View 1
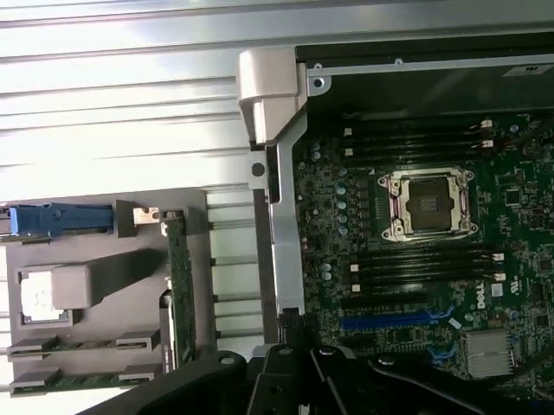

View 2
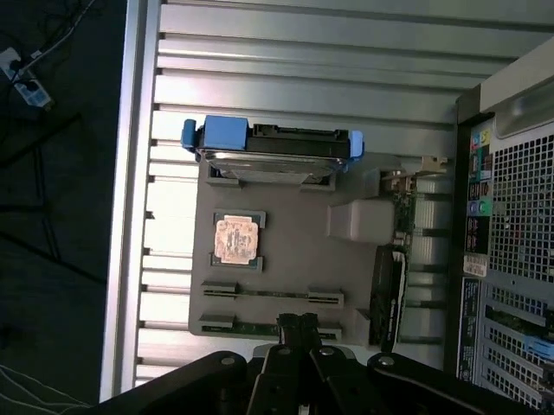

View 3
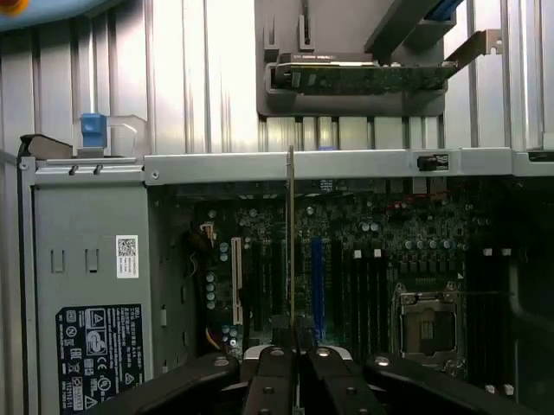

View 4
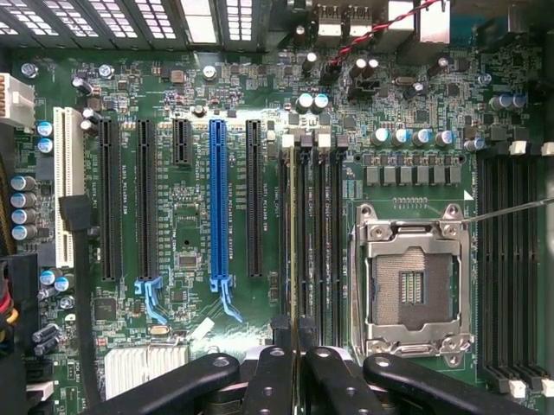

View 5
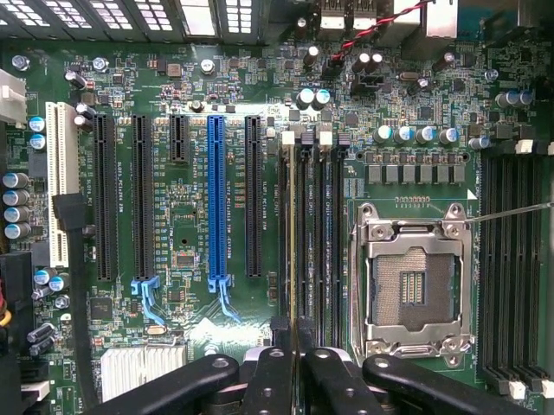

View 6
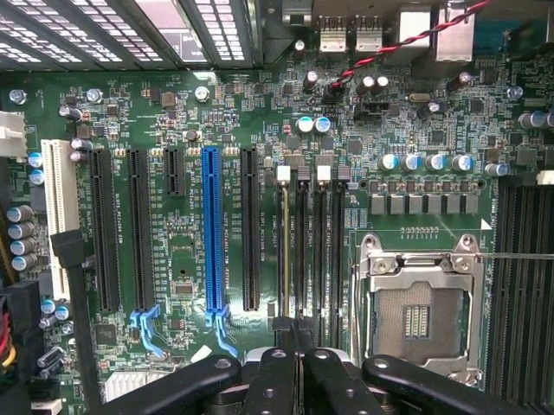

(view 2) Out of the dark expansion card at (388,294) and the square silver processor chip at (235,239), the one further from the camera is the square silver processor chip.
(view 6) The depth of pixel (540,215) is 19 cm.
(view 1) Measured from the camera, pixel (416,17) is 37 cm away.
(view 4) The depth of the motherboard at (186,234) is 20 cm.
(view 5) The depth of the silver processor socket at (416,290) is 21 cm.
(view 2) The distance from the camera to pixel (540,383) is 27 cm.
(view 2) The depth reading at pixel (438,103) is 38 cm.
